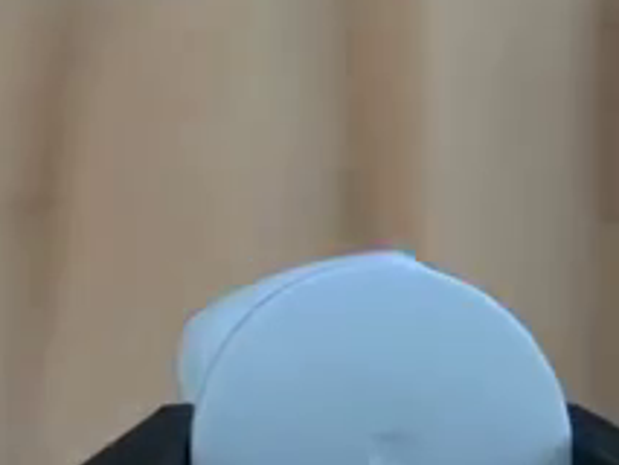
Input: What is the depth value of point x=504, y=204?
A: 141mm
B: 247mm
Output: B
Input: Length of the straight line joining point x=123, y=332 and point x=172, y=33?
A: 85mm
B: 17mm
C: 29mm
D: 50mm
Output: A
Input: What's the range from the camera to point x=225, y=417?
A: 21mm
B: 43mm
C: 89mm
Output: C
Input: distance from camera to point x=353, y=335?
A: 92mm
B: 158mm
Output: A
Input: Looking at this photo, what's the depth of point x=172, y=33?
A: 640mm
B: 410mm
C: 263mm
Output: C
Input: point x=379, y=140 further from lens than point x=367, y=286
A: Yes
B: No
Output: A
Input: How far off is point x=123, y=332 from whoever took this picture?
A: 337mm
B: 236mm
Output: B
Input: How far is point x=367, y=286 away from point x=504, y=204?
A: 79mm
B: 160mm
Output: B
